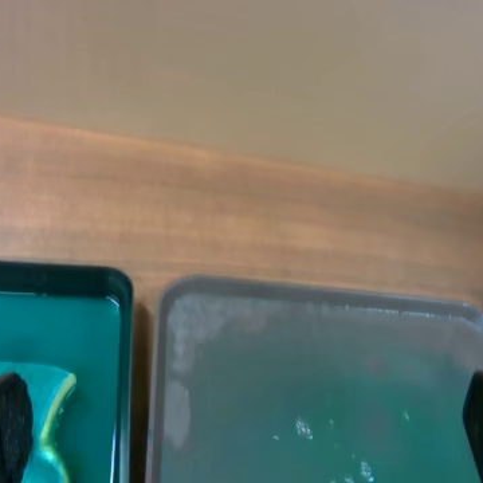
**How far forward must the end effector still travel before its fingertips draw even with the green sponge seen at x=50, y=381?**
About 0.167 meters.

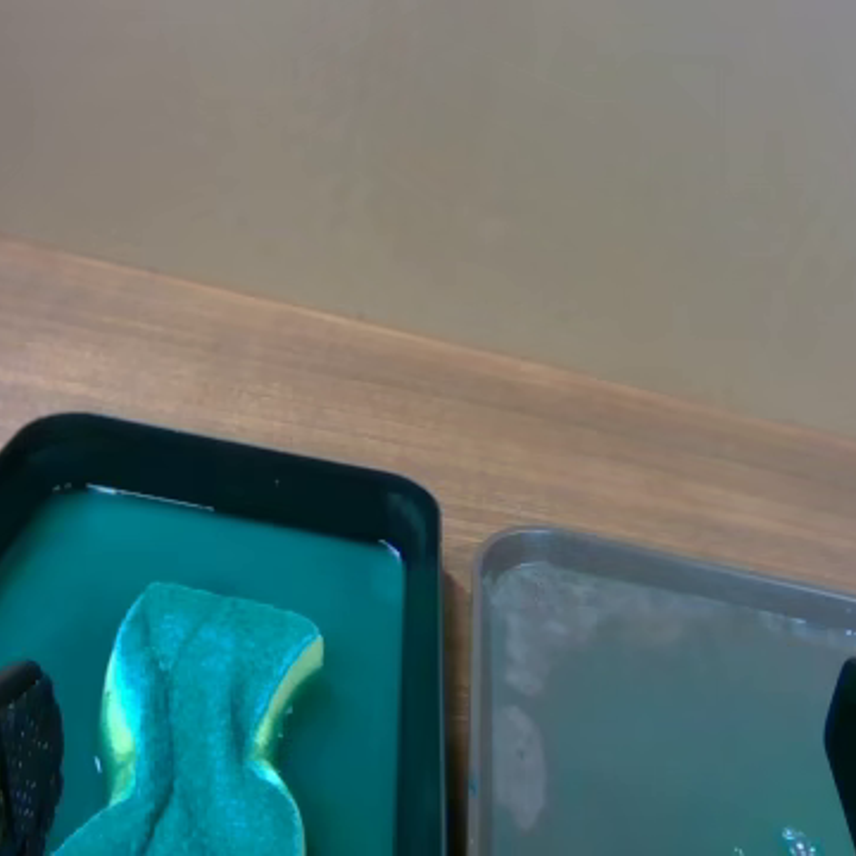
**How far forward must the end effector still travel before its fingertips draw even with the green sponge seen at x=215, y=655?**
About 0.132 meters.

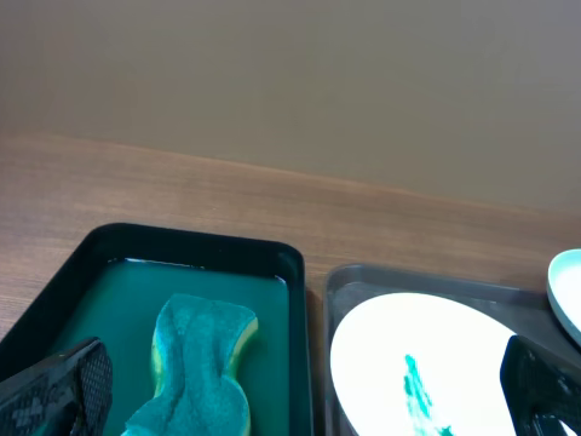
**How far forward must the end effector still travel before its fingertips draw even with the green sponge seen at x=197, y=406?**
About 0.085 meters.

